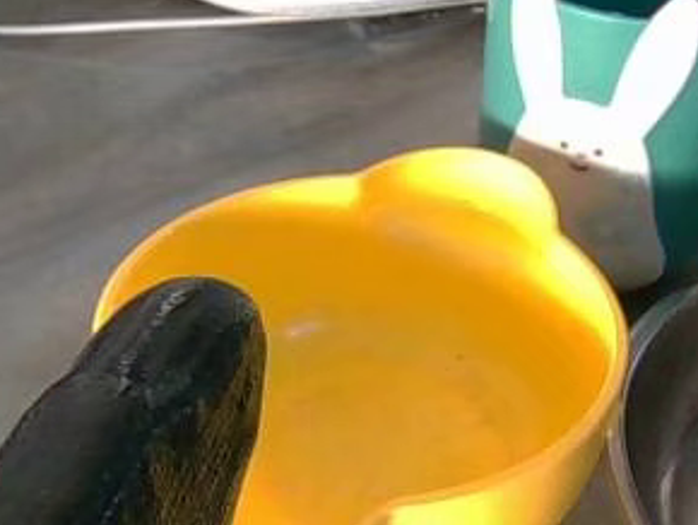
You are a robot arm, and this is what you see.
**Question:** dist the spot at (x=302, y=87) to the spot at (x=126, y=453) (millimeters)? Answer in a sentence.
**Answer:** The distance of the spot at (x=302, y=87) from the spot at (x=126, y=453) is about 340 millimeters.

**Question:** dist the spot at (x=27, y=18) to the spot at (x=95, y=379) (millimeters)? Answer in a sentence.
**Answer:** The distance of the spot at (x=27, y=18) from the spot at (x=95, y=379) is about 401 millimeters.

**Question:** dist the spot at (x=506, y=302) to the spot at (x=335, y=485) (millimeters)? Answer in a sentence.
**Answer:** The distance of the spot at (x=506, y=302) from the spot at (x=335, y=485) is about 59 millimeters.

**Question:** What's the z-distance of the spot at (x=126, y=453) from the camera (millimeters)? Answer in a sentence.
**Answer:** The spot at (x=126, y=453) has a depth from the camera of 72 millimeters.

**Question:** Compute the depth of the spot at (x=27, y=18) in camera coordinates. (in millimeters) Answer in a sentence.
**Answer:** The image puts the spot at (x=27, y=18) at a depth of 448 millimeters.

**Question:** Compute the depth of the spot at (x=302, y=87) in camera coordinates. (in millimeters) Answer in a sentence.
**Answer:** The image puts the spot at (x=302, y=87) at a depth of 402 millimeters.

